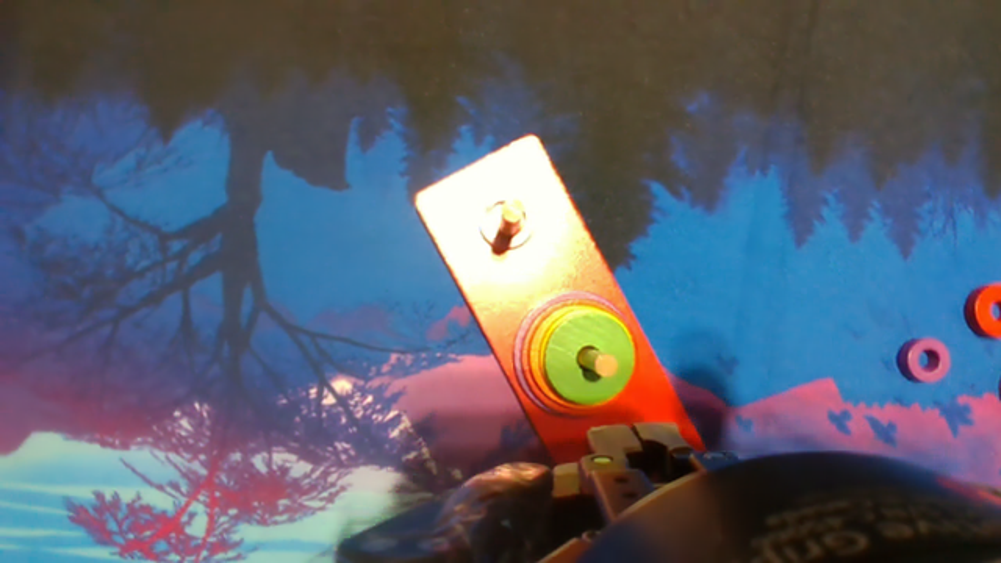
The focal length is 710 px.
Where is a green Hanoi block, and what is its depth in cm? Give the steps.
Location: (591, 333)
Edge pixels: (571, 400), (608, 312)
Span in the image = sqrt((608 - 571)^2 + (400 - 312)^2) = 95 px
True span: about 3.5 cm
Distance = focal length * true span / span in the image = 710 * 3.5 / 95 = 26.2 cm
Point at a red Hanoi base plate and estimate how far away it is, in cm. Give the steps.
Location: (551, 266)
Edge pixels: (496, 354), (620, 288)
Span in the image = sqrt((620 - 496)^2 + (354 - 288)^2) = 140 px
True span: about 6.0 cm
Distance = focal length * true span / span in the image = 710 * 6.0 / 140 = 30.4 cm
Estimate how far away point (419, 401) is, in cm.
30.1
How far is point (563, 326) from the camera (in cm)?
26.2
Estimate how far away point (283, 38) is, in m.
0.302
